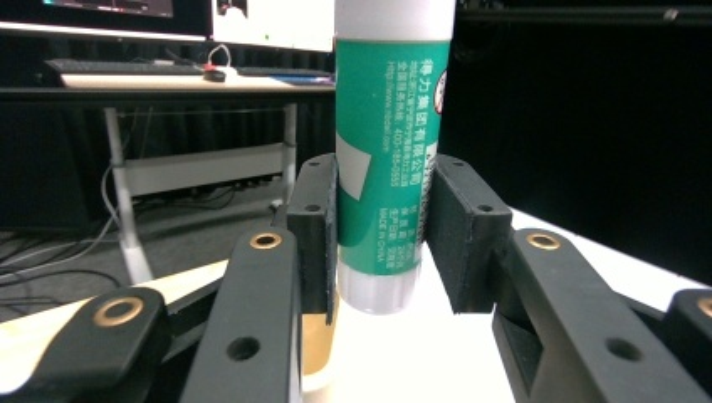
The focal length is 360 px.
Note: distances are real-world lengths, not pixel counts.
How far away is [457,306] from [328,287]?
31 millimetres

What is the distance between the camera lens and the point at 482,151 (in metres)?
1.462

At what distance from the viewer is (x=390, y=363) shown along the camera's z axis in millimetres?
296

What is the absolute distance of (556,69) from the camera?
3.866 ft

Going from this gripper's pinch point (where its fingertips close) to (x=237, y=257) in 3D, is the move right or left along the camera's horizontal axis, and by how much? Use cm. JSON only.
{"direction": "left", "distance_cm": 3.3}

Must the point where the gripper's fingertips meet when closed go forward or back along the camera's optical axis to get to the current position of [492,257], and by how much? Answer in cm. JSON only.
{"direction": "back", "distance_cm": 3.1}

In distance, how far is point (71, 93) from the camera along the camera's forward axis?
78.7 cm

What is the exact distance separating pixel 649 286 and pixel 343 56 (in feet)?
1.716

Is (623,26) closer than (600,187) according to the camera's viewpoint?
Yes

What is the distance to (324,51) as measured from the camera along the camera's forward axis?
178.9 centimetres

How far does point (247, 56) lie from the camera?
72.30 inches

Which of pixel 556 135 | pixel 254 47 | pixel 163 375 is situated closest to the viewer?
pixel 163 375

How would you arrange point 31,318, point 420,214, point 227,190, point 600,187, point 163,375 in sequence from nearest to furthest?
point 163,375
point 420,214
point 31,318
point 600,187
point 227,190

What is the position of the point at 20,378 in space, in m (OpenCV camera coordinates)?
(-0.248, 0.132, 0.269)

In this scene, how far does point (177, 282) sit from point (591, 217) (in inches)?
47.90

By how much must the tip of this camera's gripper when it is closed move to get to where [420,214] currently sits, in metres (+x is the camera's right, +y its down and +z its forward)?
(0.008, -0.003, -0.012)

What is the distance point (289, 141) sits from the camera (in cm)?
181.5

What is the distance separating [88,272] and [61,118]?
0.596 meters

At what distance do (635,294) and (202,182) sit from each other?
5.317ft

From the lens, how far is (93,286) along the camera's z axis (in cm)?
135.6

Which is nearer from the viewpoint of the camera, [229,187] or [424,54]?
[424,54]

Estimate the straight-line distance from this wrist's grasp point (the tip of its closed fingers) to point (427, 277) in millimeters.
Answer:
321

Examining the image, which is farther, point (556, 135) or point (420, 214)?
point (556, 135)

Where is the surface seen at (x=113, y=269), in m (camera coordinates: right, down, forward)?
(-0.971, 0.277, 1.453)

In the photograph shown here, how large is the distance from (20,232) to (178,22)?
113.7 cm

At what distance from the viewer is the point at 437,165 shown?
101 millimetres

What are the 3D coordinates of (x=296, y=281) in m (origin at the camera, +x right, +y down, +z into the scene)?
(-0.010, 0.014, 0.065)
